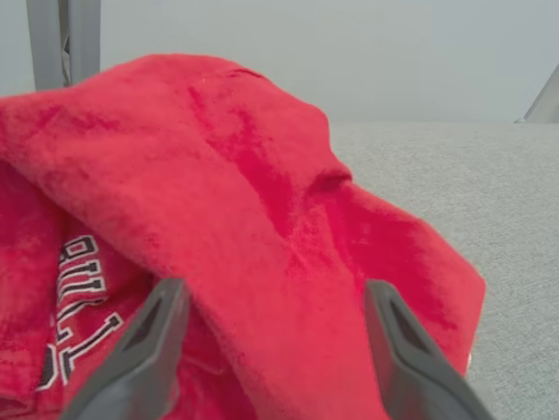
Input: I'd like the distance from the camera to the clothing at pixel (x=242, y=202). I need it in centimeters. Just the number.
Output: 15.3
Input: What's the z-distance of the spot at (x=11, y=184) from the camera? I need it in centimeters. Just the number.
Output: 14.8
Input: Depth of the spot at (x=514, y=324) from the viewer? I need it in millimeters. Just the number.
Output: 252
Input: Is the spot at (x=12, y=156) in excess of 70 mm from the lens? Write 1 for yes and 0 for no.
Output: 1
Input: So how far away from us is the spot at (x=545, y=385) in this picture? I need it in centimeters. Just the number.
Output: 22.3
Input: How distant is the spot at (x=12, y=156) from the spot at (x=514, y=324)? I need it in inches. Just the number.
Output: 10.2
